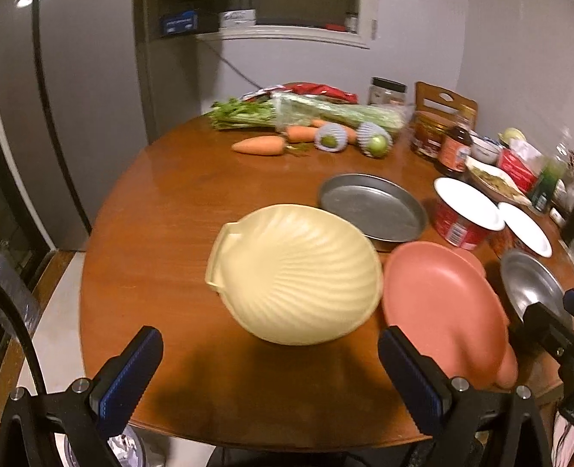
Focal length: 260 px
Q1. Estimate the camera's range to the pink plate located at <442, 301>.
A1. Roughly 21.6 cm from the viewpoint.

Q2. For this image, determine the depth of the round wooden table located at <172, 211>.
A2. The depth is 30.1 cm.

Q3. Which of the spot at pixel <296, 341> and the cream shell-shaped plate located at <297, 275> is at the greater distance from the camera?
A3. The more distant is the cream shell-shaped plate located at <297, 275>.

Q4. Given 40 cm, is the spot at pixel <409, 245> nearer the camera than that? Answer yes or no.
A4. Yes.

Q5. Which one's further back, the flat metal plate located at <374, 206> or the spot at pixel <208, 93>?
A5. Farther: the spot at pixel <208, 93>

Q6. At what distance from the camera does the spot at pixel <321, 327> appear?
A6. Estimated at 18.4 cm.

